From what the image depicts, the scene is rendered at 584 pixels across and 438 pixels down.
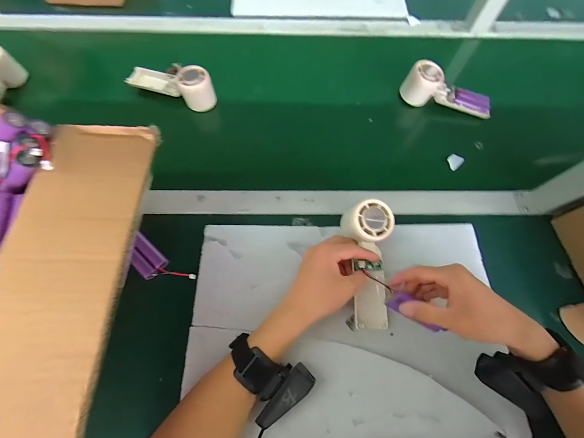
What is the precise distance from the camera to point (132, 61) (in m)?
0.921

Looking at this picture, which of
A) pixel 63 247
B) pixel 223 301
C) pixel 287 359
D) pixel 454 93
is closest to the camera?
pixel 63 247

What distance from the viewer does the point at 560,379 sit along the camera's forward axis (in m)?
0.255

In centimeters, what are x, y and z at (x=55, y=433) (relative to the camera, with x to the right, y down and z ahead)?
(-15.7, 14.2, 17.5)

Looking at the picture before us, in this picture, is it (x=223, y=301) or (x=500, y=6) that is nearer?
(x=223, y=301)

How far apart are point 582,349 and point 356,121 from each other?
480 mm

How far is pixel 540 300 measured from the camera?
36.9cm

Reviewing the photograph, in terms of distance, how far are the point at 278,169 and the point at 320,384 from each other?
0.471 metres

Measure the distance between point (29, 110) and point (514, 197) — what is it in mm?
902

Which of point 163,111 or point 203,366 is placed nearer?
point 203,366

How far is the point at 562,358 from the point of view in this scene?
25.5 centimetres

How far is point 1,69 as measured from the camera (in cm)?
48.7

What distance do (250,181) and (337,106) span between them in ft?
0.895

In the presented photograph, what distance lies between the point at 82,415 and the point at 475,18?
2.882 ft

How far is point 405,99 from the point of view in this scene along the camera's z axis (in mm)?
508

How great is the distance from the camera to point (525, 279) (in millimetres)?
380

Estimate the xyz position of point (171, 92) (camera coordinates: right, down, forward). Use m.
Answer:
(-0.221, -0.232, 0.485)

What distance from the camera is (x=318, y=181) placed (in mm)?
618

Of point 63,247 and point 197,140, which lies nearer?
point 63,247

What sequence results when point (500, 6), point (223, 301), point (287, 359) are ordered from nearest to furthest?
1. point (287, 359)
2. point (223, 301)
3. point (500, 6)

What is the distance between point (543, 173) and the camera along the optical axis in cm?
78.7

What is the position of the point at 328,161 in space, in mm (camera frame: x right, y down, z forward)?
(81, -128, 594)

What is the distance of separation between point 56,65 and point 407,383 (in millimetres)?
1194
